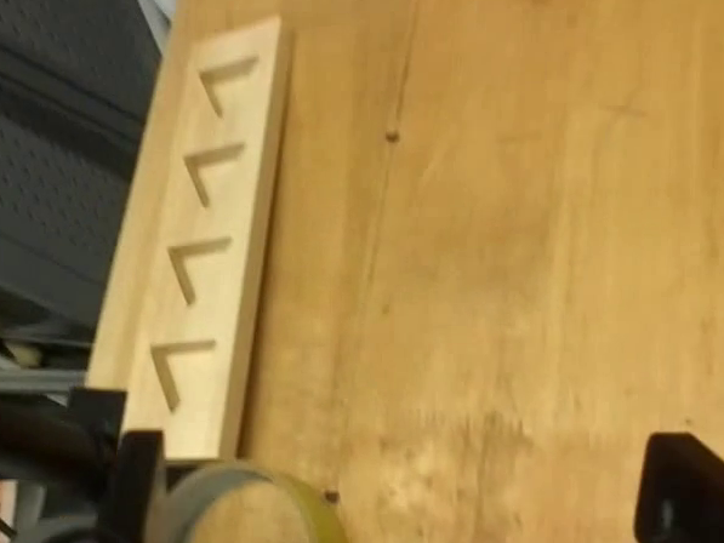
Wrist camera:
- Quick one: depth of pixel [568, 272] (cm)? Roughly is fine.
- 33 centimeters
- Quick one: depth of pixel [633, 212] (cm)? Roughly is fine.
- 33 centimeters
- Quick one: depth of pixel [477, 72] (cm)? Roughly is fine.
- 38 centimeters
